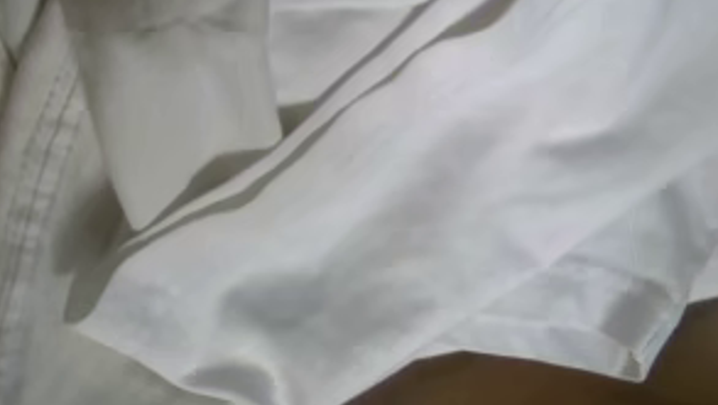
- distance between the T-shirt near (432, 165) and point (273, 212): 1.5 in
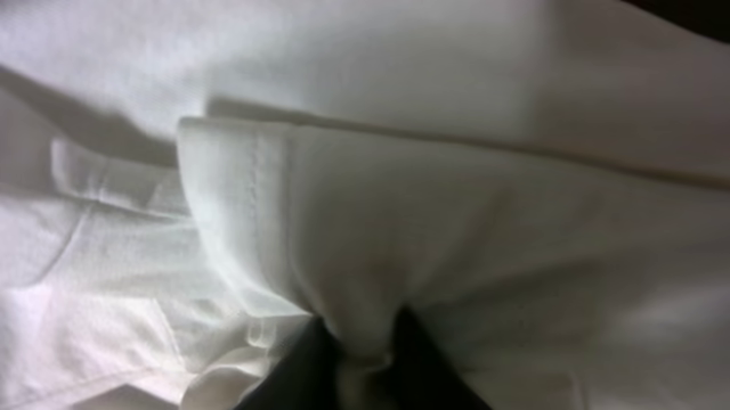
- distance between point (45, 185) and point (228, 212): 1.7 in
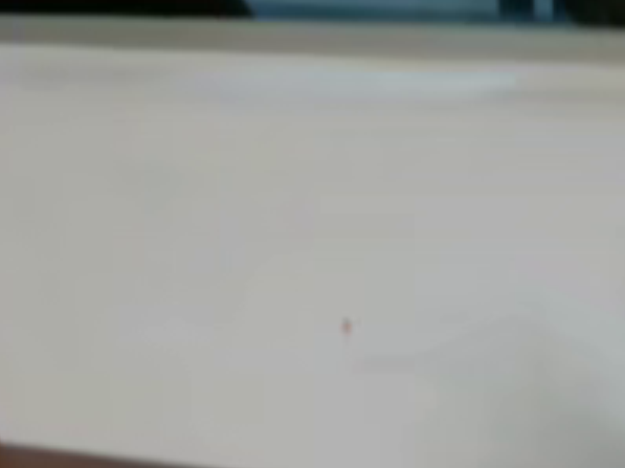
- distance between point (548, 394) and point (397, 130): 8.8 in
